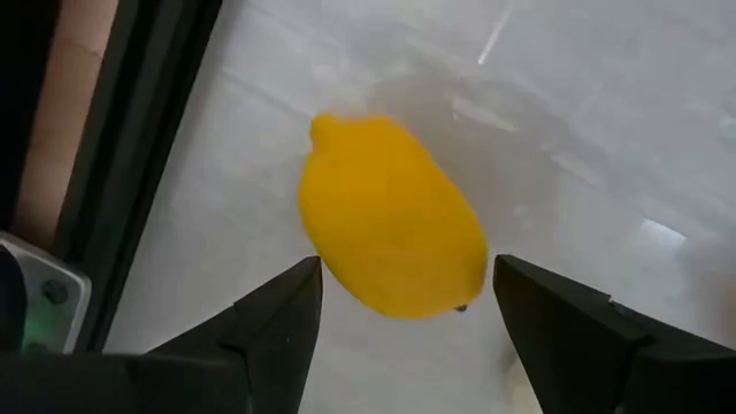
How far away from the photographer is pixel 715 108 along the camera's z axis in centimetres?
12.8

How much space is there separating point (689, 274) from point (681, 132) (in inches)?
2.19

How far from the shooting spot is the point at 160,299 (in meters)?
0.17

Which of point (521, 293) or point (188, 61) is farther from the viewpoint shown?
point (188, 61)

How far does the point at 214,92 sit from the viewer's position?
0.14 meters

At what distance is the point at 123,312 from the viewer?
171 millimetres

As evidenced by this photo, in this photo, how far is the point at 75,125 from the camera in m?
0.14

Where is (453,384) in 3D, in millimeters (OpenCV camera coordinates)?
(37, 77, 165)

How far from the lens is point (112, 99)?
0.427 ft

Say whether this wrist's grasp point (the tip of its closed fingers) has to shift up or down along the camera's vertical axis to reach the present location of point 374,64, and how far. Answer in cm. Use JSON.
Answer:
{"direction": "up", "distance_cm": 7.2}

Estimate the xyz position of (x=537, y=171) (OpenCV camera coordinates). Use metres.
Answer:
(0.062, -0.014, 0.139)

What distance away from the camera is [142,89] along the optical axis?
128 mm

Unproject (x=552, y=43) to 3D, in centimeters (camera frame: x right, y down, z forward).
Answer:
(6.3, -5.8, 12.8)

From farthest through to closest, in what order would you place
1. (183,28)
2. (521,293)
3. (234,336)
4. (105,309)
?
(105,309) → (183,28) → (521,293) → (234,336)

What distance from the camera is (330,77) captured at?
5.41 inches

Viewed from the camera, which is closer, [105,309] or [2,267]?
[2,267]

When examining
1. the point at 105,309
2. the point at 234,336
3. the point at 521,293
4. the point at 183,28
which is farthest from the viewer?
the point at 105,309

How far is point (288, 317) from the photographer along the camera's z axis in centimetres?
8.1

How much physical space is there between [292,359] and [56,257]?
0.388 feet

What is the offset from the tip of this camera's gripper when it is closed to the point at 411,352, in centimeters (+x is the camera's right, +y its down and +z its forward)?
(0.7, 4.3, 5.3)

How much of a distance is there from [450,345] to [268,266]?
85 mm

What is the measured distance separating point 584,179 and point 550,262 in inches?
1.36

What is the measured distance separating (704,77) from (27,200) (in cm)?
25.3

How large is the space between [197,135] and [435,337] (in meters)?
0.13

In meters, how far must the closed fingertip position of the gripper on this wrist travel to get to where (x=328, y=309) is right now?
0.06

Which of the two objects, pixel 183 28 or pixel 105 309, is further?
pixel 105 309

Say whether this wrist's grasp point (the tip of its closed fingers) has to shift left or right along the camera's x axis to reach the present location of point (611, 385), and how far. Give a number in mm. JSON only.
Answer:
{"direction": "right", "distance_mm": 30}
